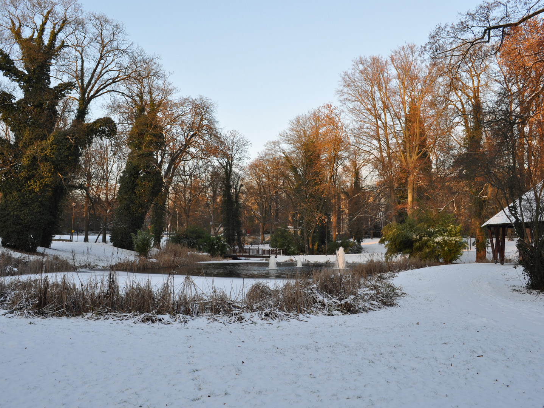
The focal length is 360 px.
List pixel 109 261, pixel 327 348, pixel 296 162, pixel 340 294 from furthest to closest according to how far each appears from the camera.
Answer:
1. pixel 296 162
2. pixel 109 261
3. pixel 340 294
4. pixel 327 348

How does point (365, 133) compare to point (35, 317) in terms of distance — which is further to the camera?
point (365, 133)

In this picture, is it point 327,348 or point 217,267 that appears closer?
point 327,348

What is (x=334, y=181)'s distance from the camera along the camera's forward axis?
27267mm

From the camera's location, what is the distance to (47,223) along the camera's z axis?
1685 cm

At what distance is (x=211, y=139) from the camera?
2277 centimetres

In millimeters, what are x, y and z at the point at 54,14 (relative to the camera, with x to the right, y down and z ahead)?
(-10910, -9509, 17842)

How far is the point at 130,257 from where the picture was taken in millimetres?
18505

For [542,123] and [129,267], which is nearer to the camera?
[542,123]

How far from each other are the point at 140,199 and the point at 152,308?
17.0m

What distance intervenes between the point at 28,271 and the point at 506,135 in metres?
11.4

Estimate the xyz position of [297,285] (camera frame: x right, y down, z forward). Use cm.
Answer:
(46, 148, 657)

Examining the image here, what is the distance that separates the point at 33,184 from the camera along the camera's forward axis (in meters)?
15.9

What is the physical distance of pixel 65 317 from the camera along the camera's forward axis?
5495 millimetres

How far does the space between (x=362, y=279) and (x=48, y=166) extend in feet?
48.4

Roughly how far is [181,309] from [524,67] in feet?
28.7

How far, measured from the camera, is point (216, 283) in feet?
29.5

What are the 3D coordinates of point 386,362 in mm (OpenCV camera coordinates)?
(1198, 1666, 3803)

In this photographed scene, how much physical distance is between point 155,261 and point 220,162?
1409 cm

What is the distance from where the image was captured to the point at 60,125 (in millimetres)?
20151

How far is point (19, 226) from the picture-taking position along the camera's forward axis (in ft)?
50.1

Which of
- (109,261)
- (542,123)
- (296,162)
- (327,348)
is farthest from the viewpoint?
(296,162)

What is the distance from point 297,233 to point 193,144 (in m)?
10.8
